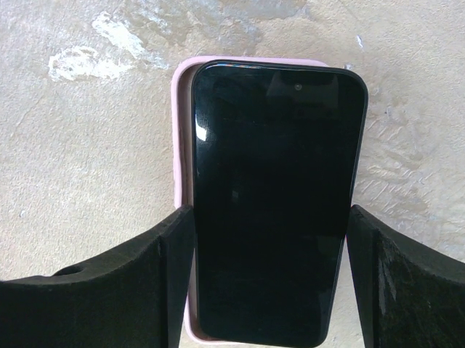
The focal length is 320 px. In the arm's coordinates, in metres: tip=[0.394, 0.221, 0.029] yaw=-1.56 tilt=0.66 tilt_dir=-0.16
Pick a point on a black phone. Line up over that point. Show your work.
Black phone: at (279, 114)
Where the gripper would land: (272, 211)
Error right in the image ≈ 0.001 m
Error up in the image ≈ 0.046 m
Image right, in the arm's axes = (cos(yaw), sin(yaw)) = (cos(-1.56), sin(-1.56)) = (0.011, -1.000)
Image up, in the arm's axes = (-sin(yaw), cos(yaw)) = (1.000, 0.011)
Move = error right × image right + error up × image up = 0.001 × (0.011, -1.000) + 0.046 × (1.000, 0.011) = (0.046, 0.000) m
Target = tip + move = (0.394, 0.221) + (0.046, 0.000) = (0.440, 0.221) m
Distance to move = √(0.046² + 0.000²) = 0.046 m
Lined up before the move (within 0.02 m)? 0.046 ≥ 0.02, so no
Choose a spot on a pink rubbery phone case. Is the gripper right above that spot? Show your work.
Pink rubbery phone case: at (182, 101)
Where the gripper would land: (272, 211)
Error right in the image ≈ -0.039 m
Error up in the image ≈ 0.051 m
Image right, in the arm's axes = (cos(yaw), sin(yaw)) = (cos(-1.56), sin(-1.56)) = (0.011, -1.000)
Image up, in the arm's axes = (-sin(yaw), cos(yaw)) = (1.000, 0.011)
Move = error right × image right + error up × image up = -0.039 × (0.011, -1.000) + 0.051 × (1.000, 0.011) = (0.051, 0.040) m
Target = tip + move = (0.394, 0.221) + (0.051, 0.040) = (0.445, 0.261) m
Distance to move = √(0.051² + 0.040²) = 0.065 m
Lined up (within 0.02 m)? 0.065 ≥ 0.02, so no
